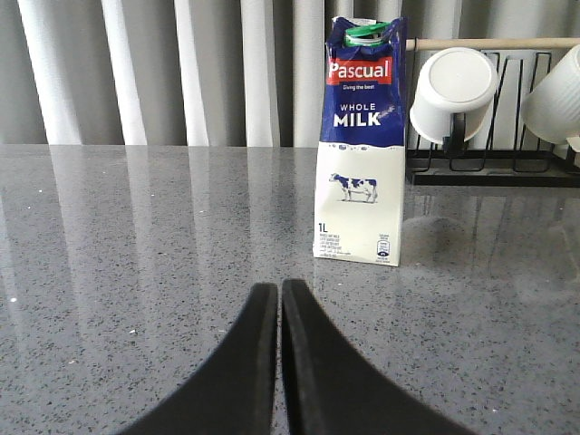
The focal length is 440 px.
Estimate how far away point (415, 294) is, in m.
0.347
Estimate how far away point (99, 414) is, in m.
0.245
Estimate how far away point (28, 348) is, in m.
0.297
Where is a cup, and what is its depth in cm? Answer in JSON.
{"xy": [458, 81], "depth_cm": 51.7}
